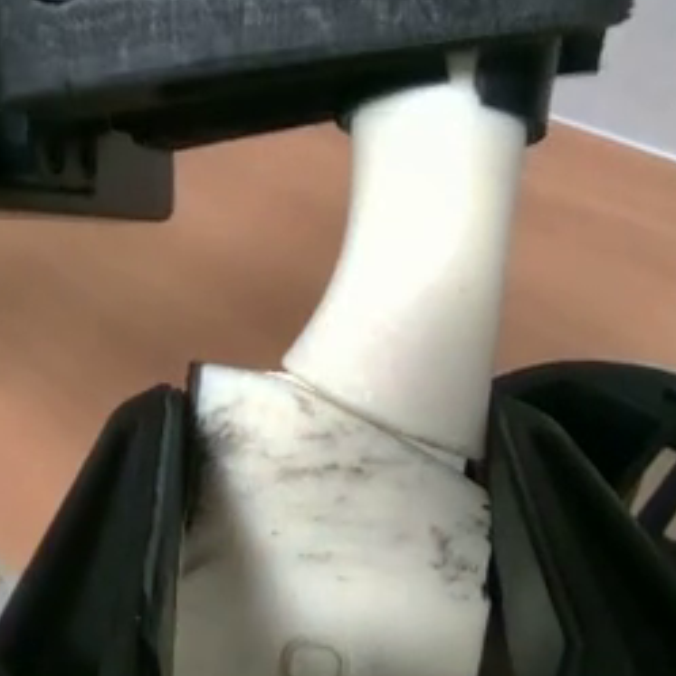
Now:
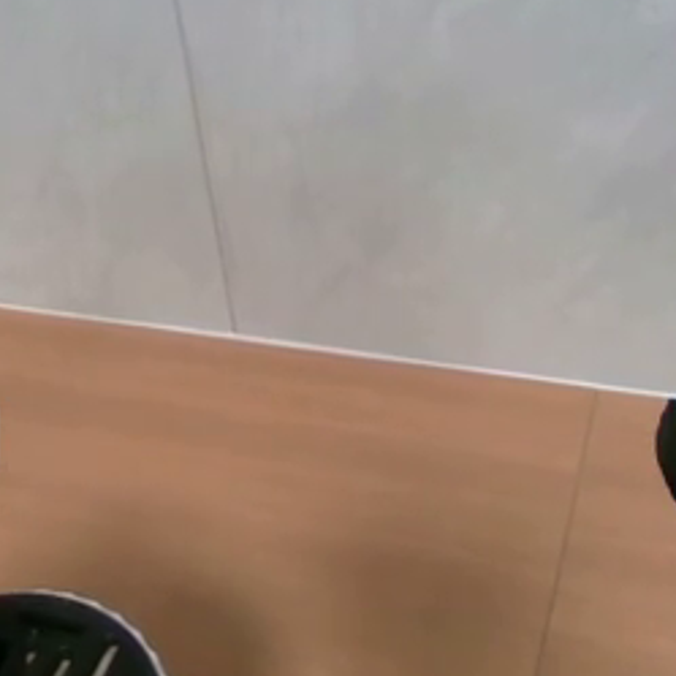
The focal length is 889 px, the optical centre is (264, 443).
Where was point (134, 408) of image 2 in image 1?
[603, 217]
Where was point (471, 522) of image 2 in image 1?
out of view
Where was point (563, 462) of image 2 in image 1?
out of view
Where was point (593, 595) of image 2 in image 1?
out of view
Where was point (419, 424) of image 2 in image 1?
out of view
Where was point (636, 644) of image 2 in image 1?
out of view
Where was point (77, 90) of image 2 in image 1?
out of view
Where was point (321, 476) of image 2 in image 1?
out of view
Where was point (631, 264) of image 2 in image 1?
out of view
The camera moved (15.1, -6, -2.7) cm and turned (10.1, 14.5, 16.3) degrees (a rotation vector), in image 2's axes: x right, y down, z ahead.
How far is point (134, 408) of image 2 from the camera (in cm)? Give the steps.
Match in image 1: (603, 217)
Lens distortion: small
Corrected for the turn = (603, 217) rotated by (-10.1, -14.5, -16.3) degrees = (311, 337)
Disparity in x = 311 - 134 = 177 px
Pixels from centre = 311 - 264 = 47 px
Depth = (focal length × move right - pixels from centre × move ahead) / disparity = (889 × 15.1 - 47 × (-2.7)) / 177 = (13423.9 - (-126.9)) / 177 = 13550.8 / 177 = 76.6 cm
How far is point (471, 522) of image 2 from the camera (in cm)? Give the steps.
Match in image 1: out of view, so can't triangulate
Depth ≈ 60.5 cm
